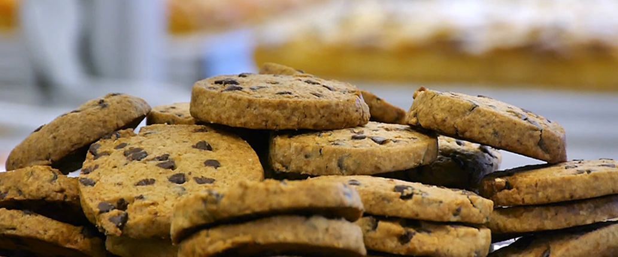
how long is the thing, the round cookie at (264, 203)
Roughly is fine. Answer in a sentence.
=> Physically, the round cookie at (264, 203) is about 62 mm in length.
